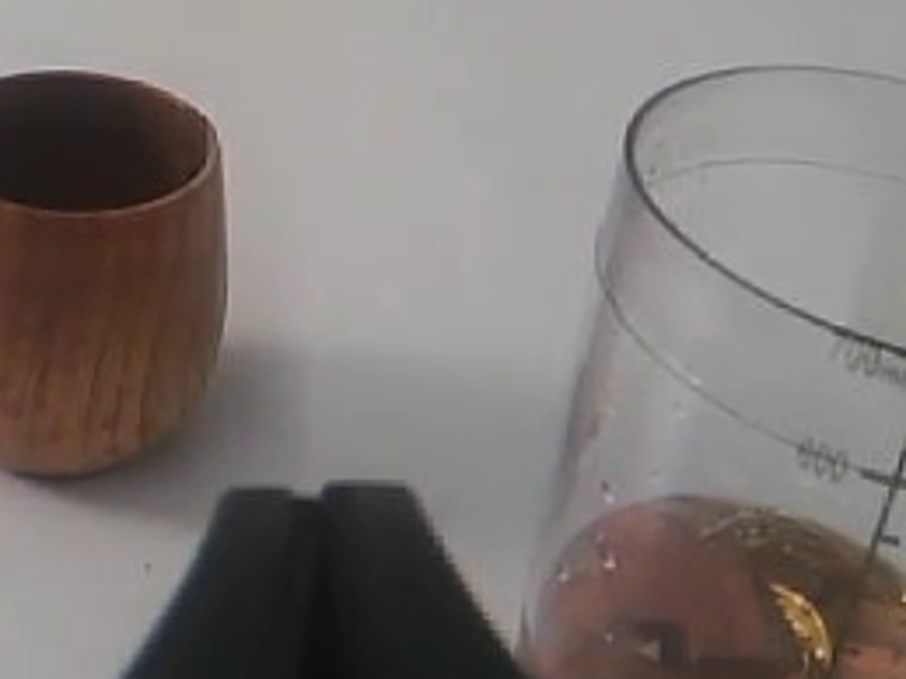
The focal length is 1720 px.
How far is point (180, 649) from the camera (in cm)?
9.1
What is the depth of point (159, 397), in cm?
36.3
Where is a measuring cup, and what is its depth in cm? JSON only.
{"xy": [834, 530], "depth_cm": 23.4}
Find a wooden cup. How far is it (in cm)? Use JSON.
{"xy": [64, 236], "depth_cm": 34.1}
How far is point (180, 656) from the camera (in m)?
0.09
